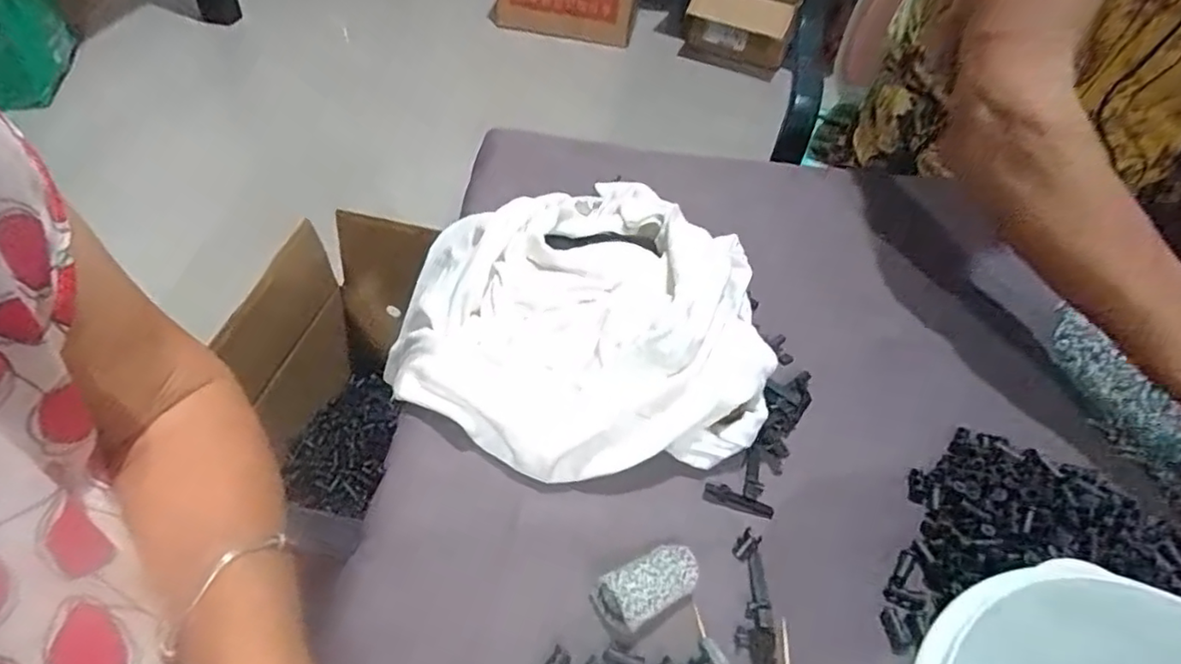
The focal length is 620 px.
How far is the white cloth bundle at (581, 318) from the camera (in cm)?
36.9
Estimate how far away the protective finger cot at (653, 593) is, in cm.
27.6
